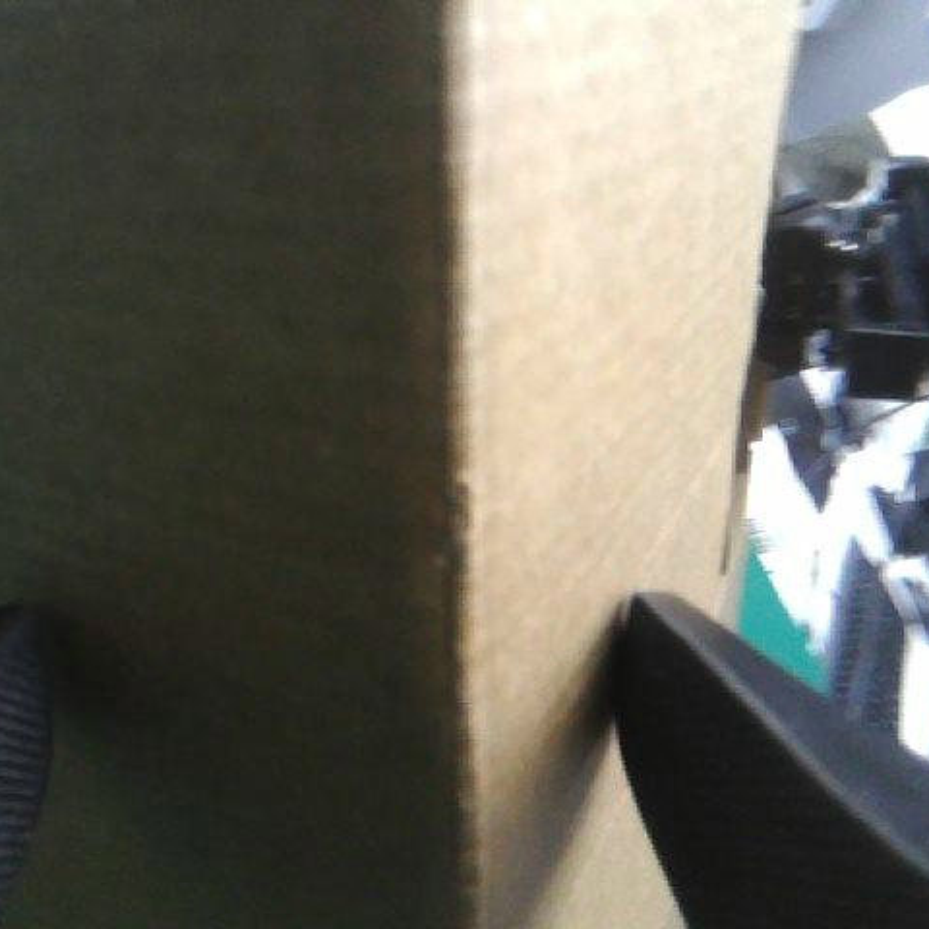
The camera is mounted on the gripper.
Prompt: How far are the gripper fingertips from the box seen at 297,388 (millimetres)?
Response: 51 mm from the fingertips.

